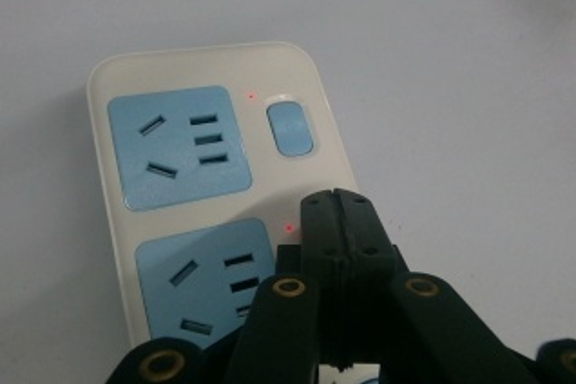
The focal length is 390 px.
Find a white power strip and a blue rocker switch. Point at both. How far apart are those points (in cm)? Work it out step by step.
White power strip: at (176, 82), depth: about 11.5 cm
Blue rocker switch: at (290, 125), depth: about 12.0 cm
Gap across the image: about 3.5 cm
Depth gap = 12.0 - 11.5 = 0.5 cm
Distance = sqrt(gap across the image^2 + depth gap^2) = sqrt(3.5^2 + 0.5^2) = 3.5 cm
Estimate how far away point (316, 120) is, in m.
0.123
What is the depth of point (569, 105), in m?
0.195
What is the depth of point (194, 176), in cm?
10.7
